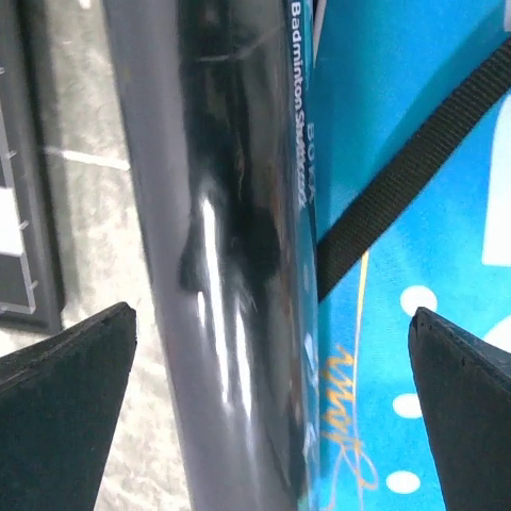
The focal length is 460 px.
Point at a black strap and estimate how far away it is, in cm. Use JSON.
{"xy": [394, 186], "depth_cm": 18.6}
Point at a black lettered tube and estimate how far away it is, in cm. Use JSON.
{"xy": [200, 50], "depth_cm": 11.8}
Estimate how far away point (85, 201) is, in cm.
23.9
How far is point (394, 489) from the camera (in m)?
0.271
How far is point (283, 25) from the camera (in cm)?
12.8
